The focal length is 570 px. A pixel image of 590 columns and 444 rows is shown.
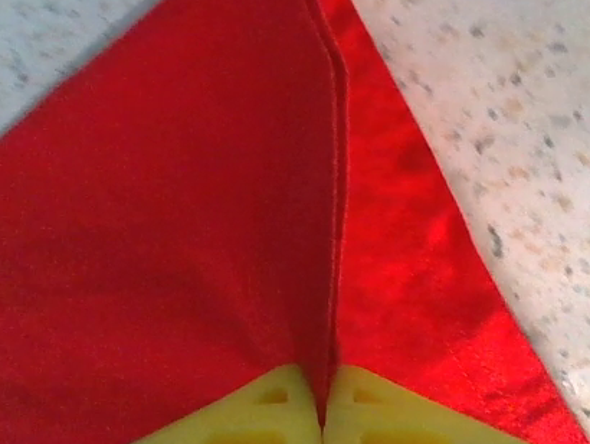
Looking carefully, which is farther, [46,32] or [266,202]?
[46,32]

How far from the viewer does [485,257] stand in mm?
137

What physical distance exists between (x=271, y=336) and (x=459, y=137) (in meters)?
0.07

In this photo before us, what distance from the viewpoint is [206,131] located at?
0.498 feet

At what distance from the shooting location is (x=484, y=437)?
68 mm

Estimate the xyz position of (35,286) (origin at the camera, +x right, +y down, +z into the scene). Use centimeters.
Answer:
(-8.9, 2.2, 19.7)

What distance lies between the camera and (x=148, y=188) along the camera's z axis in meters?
0.17

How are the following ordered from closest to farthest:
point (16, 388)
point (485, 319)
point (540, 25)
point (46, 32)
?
point (540, 25), point (485, 319), point (46, 32), point (16, 388)

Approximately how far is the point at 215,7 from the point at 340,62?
3.6 cm

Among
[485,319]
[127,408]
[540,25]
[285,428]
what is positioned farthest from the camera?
[127,408]

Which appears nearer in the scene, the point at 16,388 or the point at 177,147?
the point at 177,147

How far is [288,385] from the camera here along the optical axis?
0.277 feet

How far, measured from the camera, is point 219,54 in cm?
14.4

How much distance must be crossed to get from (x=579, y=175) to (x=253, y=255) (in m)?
0.08

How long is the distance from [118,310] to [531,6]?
0.15 meters

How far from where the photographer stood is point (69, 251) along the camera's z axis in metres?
0.19

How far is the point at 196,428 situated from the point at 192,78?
101 millimetres

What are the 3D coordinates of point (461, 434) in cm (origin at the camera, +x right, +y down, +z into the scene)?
(2.0, 2.6, 6.9)

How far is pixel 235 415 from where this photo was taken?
0.247 ft

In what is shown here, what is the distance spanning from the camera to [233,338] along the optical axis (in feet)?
0.55

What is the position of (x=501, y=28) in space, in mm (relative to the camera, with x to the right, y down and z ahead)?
(46, -43, 121)

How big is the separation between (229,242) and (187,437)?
0.09 metres

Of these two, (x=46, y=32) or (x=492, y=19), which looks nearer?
(x=492, y=19)
